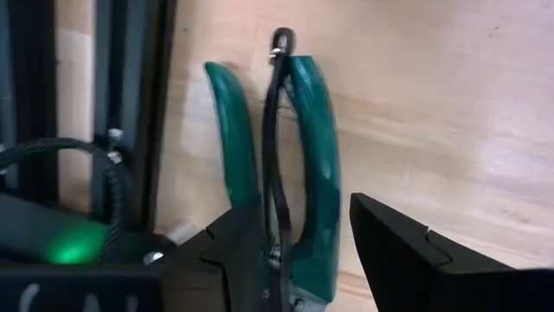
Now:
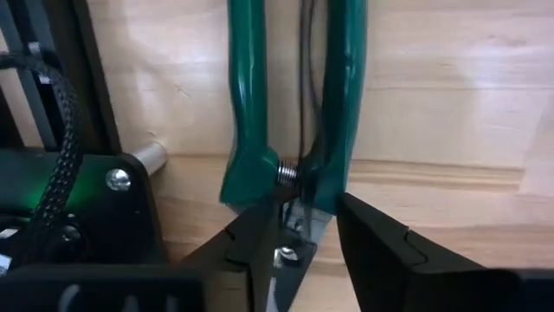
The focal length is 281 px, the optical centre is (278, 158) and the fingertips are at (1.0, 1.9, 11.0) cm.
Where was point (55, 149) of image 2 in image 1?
[101, 218]
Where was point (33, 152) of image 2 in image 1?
[78, 217]
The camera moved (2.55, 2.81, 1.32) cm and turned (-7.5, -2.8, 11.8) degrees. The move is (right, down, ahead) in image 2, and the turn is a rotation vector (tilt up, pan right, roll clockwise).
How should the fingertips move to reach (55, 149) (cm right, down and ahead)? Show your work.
Match in image 1: (101, 218)
Lens distortion: small
Corrected for the turn = (101, 218) rotated by (7.5, 2.8, -11.8) degrees = (135, 211)
Shift in x = 135 − 55 = 80 px
Pixels from centre = 135 − 278 = -143 px
Depth = (focal length × move right − pixels from centre × move ahead) ÷ shift = (281 × 2.55 − (-143) × 1.32) ÷ 80 = (716.55 − (-188.76)) ÷ 80 = 905.31 ÷ 80 = 11.3 cm
Right of the camera = (x − centre x) × depth ÷ focal length = (55 − 278) × 11.3 ÷ 281 = -9.0 cm
Down from the camera = (y − centre y) × depth ÷ focal length = (149 − 158) × 11.3 ÷ 281 = -0.4 cm
Offset = (right, down, depth) − fingertips = (-9.0, -0.4, 11.3) − (1.0, 1.9, 11.0) = (-10.0, -2.3, 0.3) cm
Between the fingers? no
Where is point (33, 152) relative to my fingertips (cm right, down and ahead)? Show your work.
Match in image 1: (78, 217)
Lens distortion: small
Corrected for the turn = (78, 217) rotated by (7.5, 2.8, -11.8) degrees = (114, 214)
Shift in x = 114 − 33 = 81 px
Pixels from centre = 114 − 278 = -164 px
Depth = (focal length × move right − pixels from centre × move ahead) ÷ shift = (281 × 2.55 − (-164) × 1.32) ÷ 81 = (716.55 − (-216.48)) ÷ 81 = 933.03 ÷ 81 = 11.5 cm
Right of the camera ≈ -10.2 cm
Down from the camera ≈ -0.3 cm
Offset = (right, down, depth) − fingertips = (-10.2, -0.3, 11.5) − (1.0, 1.9, 11.0) = (-11.2, -2.2, 0.5) cm
Between the fingers? no
